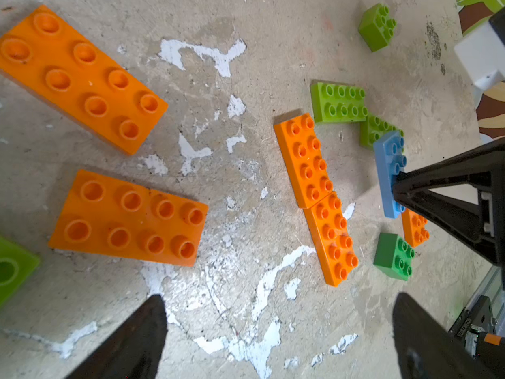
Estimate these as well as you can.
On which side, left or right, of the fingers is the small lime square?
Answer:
right
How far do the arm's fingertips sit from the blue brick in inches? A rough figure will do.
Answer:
6 in
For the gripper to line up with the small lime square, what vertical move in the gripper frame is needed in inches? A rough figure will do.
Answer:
up by 3 in
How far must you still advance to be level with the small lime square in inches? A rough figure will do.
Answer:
10 in
